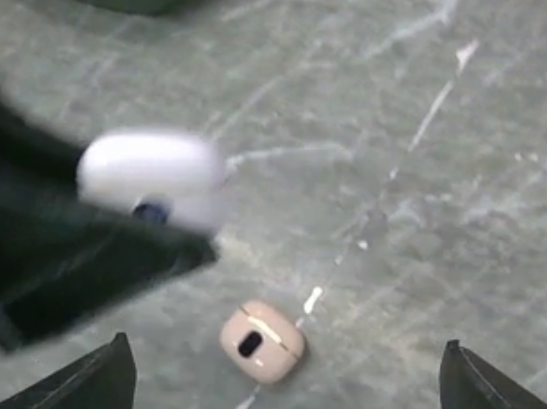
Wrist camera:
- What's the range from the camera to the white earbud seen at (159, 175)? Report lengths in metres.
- 0.250 m
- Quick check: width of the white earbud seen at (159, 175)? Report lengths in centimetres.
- 3.2 cm
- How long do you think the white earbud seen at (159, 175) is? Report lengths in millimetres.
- 50 mm
